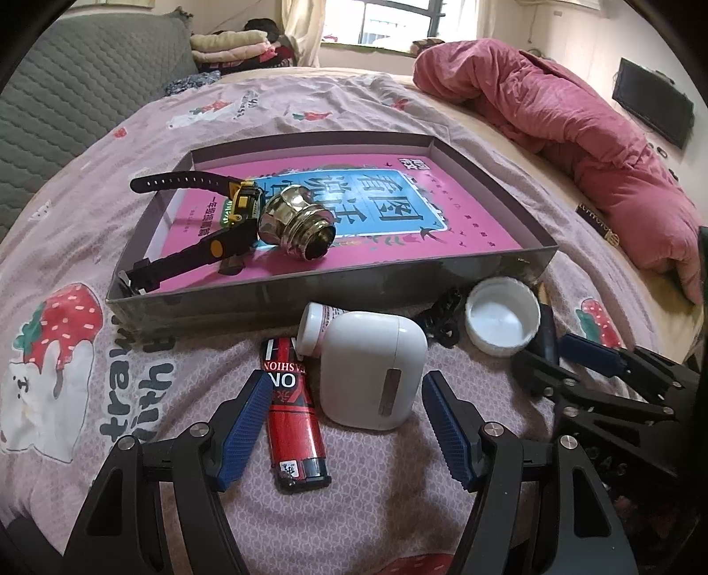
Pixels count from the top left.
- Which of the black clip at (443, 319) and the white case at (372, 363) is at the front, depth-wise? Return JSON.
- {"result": "white case"}
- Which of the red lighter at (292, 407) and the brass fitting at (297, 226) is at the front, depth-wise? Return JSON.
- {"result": "red lighter"}
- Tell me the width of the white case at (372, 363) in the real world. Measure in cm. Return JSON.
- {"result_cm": 4.3}
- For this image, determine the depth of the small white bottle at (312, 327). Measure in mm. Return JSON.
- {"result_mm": 124}
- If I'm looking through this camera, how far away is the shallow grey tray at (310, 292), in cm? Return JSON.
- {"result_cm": 13.3}
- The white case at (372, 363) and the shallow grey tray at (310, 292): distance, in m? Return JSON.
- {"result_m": 0.049}
